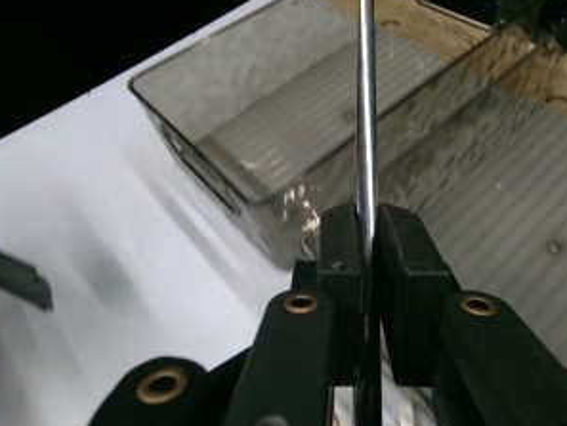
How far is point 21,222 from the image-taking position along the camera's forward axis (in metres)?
0.340

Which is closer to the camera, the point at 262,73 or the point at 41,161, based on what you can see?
the point at 262,73

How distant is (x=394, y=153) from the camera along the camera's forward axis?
10.20 inches

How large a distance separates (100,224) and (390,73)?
0.267m

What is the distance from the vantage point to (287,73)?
1.208 ft

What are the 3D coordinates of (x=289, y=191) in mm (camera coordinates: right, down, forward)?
(3, -11, 211)

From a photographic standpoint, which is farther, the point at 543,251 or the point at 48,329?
the point at 48,329

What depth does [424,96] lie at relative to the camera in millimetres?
243

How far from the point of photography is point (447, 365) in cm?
6.7

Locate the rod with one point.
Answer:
[363, 100]

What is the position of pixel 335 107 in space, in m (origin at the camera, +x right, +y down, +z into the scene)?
(0.044, -0.088, 0.344)

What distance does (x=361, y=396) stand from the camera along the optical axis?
3.20 inches

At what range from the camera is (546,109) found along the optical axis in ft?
0.988

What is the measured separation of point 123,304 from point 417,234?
0.242 metres

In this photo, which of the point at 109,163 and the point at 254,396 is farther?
the point at 109,163

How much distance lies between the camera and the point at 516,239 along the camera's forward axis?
0.246m

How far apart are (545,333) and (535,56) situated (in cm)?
16.6

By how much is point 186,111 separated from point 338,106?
12.3 centimetres
